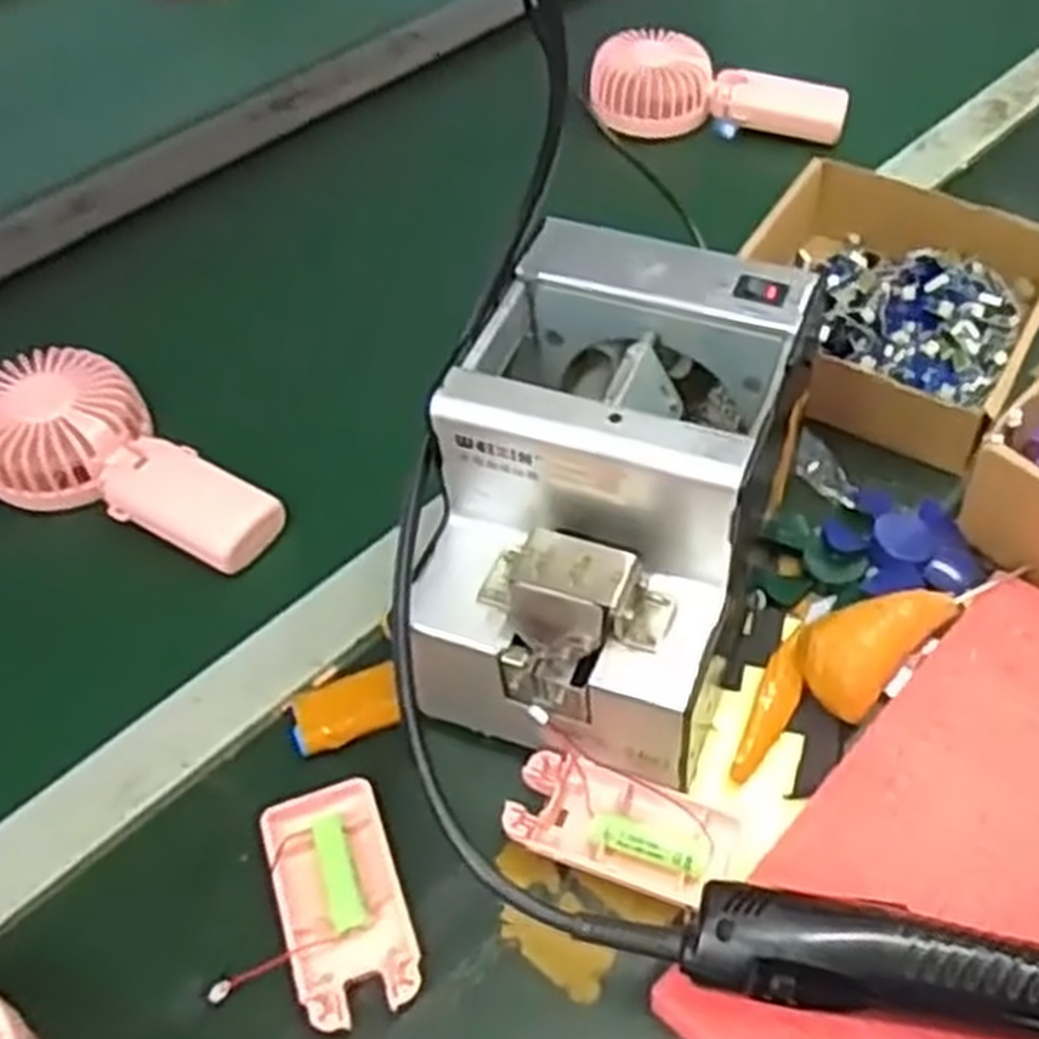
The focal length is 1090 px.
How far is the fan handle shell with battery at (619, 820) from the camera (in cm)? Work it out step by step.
Endpoints: (522, 777), (730, 860)
True size: about 9.3 cm
Size in the image = sqrt((730 - 522)^2 + (860 - 777)^2) = 224 px
Depth = focal length * true size / size in the image = 1090 * 9.3 / 224 = 45.3 cm
